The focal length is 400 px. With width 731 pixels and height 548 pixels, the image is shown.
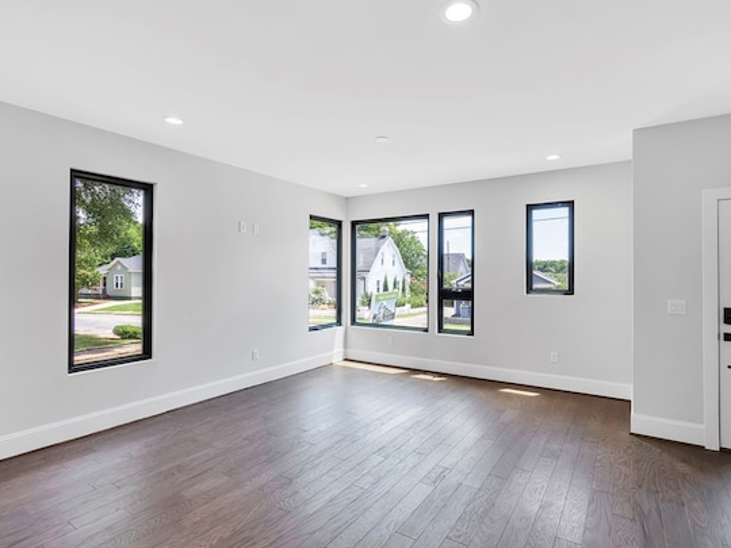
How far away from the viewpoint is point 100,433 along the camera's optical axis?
11.7 ft

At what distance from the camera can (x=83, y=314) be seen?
142 inches

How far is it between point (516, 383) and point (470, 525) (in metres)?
3.11

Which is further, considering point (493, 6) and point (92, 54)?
point (92, 54)

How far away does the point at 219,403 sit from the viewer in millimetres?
4345

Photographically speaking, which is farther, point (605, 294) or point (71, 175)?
point (605, 294)

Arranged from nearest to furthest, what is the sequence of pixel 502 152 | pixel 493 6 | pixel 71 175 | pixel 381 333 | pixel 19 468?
pixel 493 6 → pixel 19 468 → pixel 71 175 → pixel 502 152 → pixel 381 333

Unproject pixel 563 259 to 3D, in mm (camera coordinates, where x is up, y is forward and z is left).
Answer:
(183, 4822, -2421)

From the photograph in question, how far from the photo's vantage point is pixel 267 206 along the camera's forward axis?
517cm

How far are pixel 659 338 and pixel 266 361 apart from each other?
4227 millimetres

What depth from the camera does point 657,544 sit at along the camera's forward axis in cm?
203

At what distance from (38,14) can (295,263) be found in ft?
12.6

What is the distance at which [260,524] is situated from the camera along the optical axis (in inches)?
89.1

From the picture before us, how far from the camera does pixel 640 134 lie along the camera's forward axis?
3.41 meters

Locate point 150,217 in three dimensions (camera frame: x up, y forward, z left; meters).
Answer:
(0.56, 4.04, 2.11)

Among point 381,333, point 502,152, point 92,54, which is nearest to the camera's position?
point 92,54

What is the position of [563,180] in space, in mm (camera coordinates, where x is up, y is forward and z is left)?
(1123, 4747, -2388)

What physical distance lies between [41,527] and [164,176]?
299cm

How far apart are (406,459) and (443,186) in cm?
379

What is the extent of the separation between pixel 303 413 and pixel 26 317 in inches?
94.4

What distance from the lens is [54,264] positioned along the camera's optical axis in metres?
3.34

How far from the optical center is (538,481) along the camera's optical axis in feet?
8.77

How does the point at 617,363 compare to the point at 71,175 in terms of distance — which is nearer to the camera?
the point at 71,175
